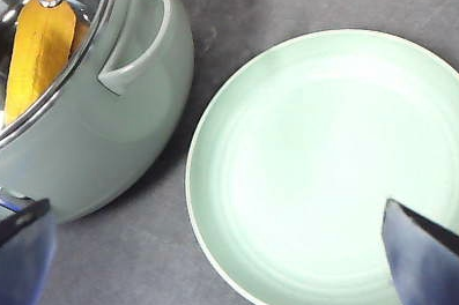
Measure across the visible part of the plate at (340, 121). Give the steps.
Physical size ≈ 19.9 cm
Edge pixels: (223, 278), (453, 69)
Size in the image = sqrt((453 - 223)^2 + (278 - 69)^2) = 311 px
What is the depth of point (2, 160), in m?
0.310
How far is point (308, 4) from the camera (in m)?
0.432
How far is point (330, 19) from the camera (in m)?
0.418
